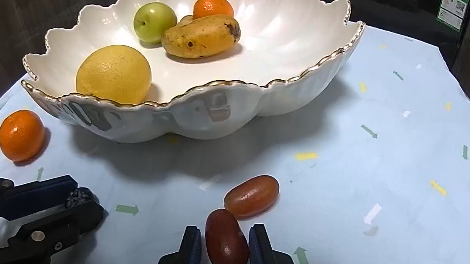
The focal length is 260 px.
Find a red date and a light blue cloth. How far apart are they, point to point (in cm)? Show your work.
Red date: pixel (225, 240), depth ≈ 11.2 cm
Light blue cloth: pixel (395, 87), depth ≈ 19.8 cm
Difference in the image plane ≈ 19.5 cm
Depth difference = 19.8 − 11.2 = 8.6 cm
Straight-line distance = √(difference in the image plane² + depth difference²) = √(19.5² + 8.6²) = 21.3 cm
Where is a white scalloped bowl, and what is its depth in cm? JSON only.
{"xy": [295, 42], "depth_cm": 22.5}
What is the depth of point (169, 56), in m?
0.240
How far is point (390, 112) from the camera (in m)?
0.177
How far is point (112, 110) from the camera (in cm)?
10.4
